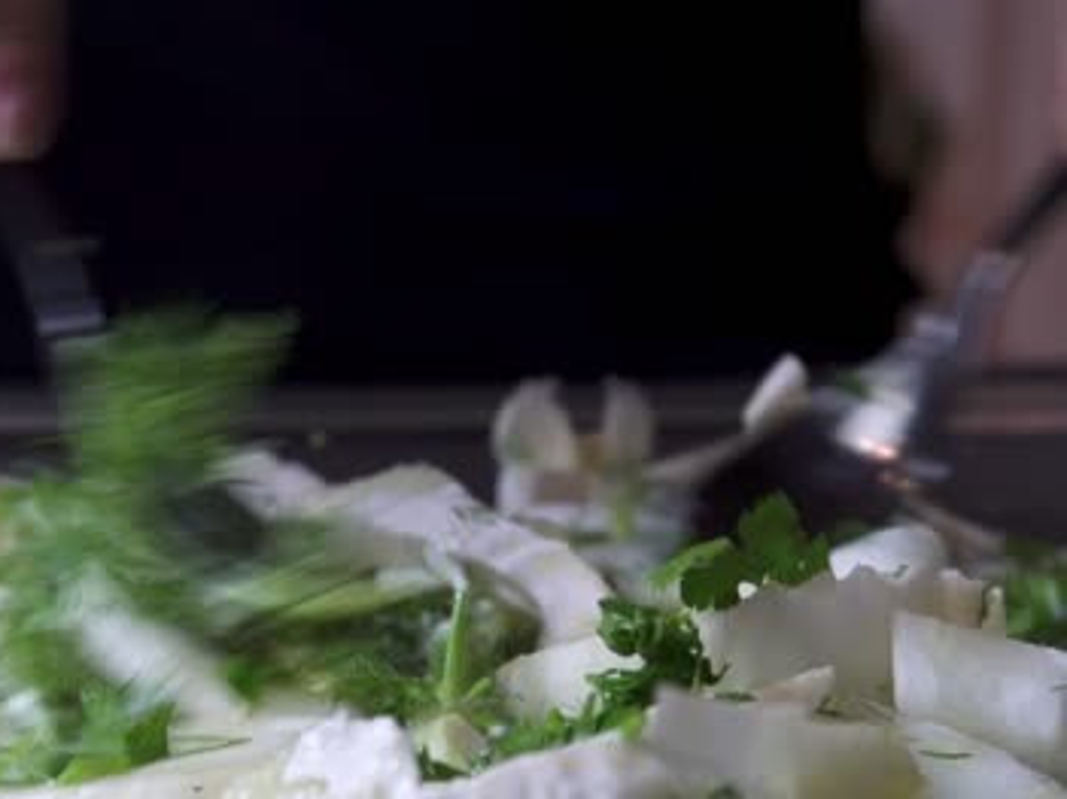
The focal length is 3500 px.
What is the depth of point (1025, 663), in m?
0.45
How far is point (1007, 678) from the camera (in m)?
0.44
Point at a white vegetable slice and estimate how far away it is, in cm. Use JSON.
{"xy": [469, 542], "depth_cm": 52.5}
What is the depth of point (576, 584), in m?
0.51
